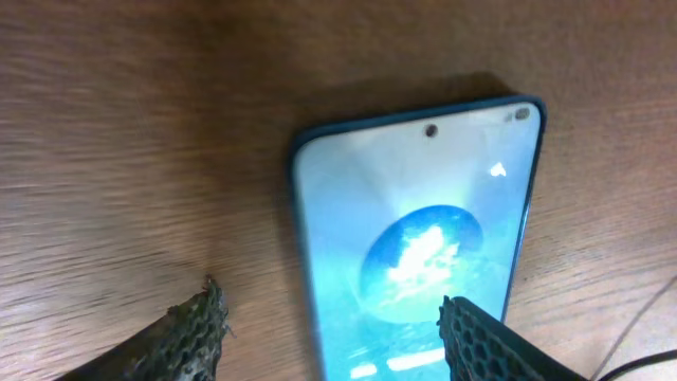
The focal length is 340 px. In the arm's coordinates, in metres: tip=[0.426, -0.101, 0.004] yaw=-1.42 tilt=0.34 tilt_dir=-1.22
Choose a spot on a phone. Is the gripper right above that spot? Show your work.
Phone: pixel (413, 180)
Going straight down, the gripper lands at: (327, 295)
Gap right in the picture: about 0.023 m
Gap up in the picture: about 0.035 m
Picture right, in the arm's axes = (cos(yaw), sin(yaw)) = (cos(-1.42), sin(-1.42)) = (0.150, -0.989)
Picture up, in the arm's axes = (-sin(yaw), cos(yaw)) = (0.989, 0.150)
Move = gap right * picture right + gap up * picture up = 0.023 * (0.150, -0.989) + 0.035 * (0.989, 0.150) = (0.038, -0.017) m
Goal = tip + move = (0.426, -0.101) + (0.038, -0.017) = (0.464, -0.118) m
Length of the move = sqrt(0.038^2 + (-0.017)^2) = 0.042 m
Lined up (within 0.02 m)? 0.042 >= 0.02, so no
